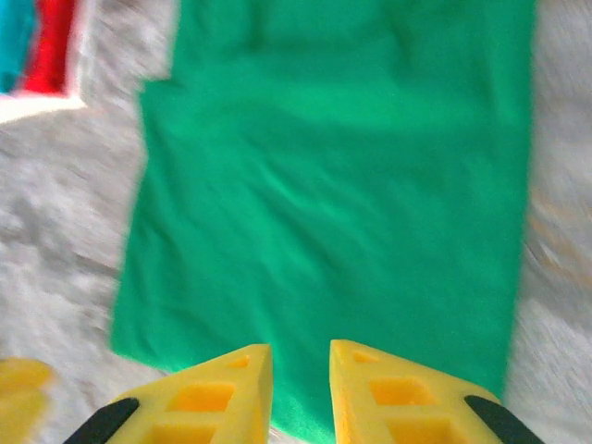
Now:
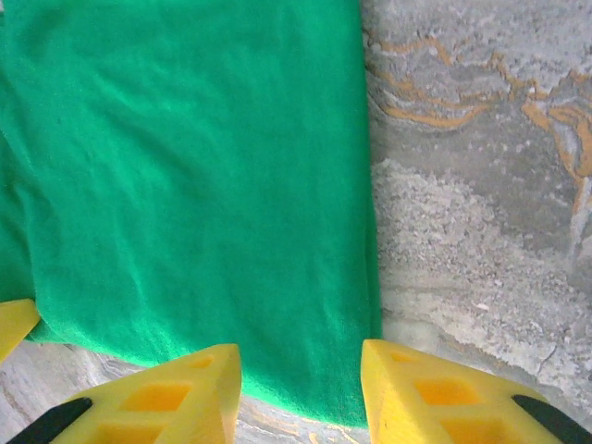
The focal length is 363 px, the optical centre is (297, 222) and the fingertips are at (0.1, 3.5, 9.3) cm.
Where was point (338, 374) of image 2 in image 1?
out of view
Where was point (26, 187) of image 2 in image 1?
[156, 229]
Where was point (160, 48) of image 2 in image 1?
[331, 161]
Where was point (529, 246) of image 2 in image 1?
out of view
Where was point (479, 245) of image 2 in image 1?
out of view
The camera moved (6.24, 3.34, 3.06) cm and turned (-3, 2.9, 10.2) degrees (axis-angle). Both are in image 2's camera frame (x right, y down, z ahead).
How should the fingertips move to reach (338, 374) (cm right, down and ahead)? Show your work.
Same point in image 1: out of view, so can't triangulate
Estimated depth ≈ 13.2 cm
Right of the camera = (x - centre x) · depth / focal length = (338 - 297) · 13.2 / 363 = 1.5 cm
Down from the camera = (y - centre y) · depth / focal length = (374 - 222) · 13.2 / 363 = 5.5 cm
From the fingertips = (right, down, depth) - fingertips = (1.5, 5.5, 13.2) - (0.1, 3.5, 9.3) = (1.4, 2.0, 3.9) cm
Between the fingers? no
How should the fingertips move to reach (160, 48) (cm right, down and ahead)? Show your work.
Same point in image 1: (331, 161)
Lens distortion: small
Without the rotation = (331, 161) rotated by (3, -2.9, -10.2) degrees = (300, 138)
Shift in x = 300 - 160 = 140 px
Pixels from centre = 300 - 297 = 3 px
Depth = (focal length · move right - pixels from centre · move ahead) / shift = (363 · 6.24 - 3 · 3.06) / 140 = (2265.12 - 9.18) / 140 = 2255.94 / 140 = 16.1 cm
Right of the camera = (x - centre x) · depth / focal length = (160 - 297) · 16.1 / 363 = -6.1 cm
Down from the camera = (y - centre y) · depth / focal length = (48 - 222) · 16.1 / 363 = -7.7 cm
From the fingertips = (right, down, depth) - fingertips = (-6.1, -7.7, 16.1) - (0.1, 3.5, 9.3) = (-6.2, -11.2, 6.8) cm
Between the fingers? no
